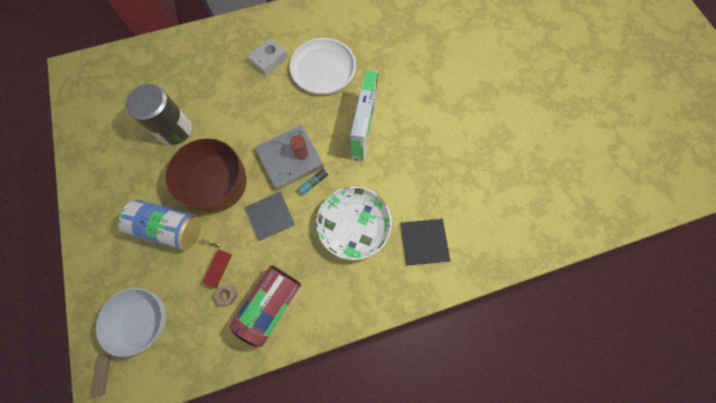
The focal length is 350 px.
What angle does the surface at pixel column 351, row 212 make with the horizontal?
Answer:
0°
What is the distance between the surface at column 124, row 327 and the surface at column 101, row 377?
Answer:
8.1 centimetres
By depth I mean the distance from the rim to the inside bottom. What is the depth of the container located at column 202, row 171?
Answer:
6.0 centimetres
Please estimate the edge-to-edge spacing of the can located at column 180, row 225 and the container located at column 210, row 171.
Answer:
0.8 centimetres
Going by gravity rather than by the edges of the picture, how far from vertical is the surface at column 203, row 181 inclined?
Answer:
90°
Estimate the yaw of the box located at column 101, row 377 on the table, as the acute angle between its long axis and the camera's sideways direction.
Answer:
87°
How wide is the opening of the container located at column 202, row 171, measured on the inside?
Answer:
13.2 centimetres
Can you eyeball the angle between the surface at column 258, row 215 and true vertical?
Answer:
90°
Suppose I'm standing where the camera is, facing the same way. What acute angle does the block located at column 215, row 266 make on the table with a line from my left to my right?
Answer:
70°
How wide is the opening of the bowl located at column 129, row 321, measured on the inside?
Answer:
10.4 centimetres
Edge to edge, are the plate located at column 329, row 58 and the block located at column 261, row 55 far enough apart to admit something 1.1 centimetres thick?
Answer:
yes
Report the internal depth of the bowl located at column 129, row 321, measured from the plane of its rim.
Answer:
3.9 centimetres
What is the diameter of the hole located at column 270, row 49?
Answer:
2.6 centimetres
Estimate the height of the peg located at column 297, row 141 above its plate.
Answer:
4.8 centimetres
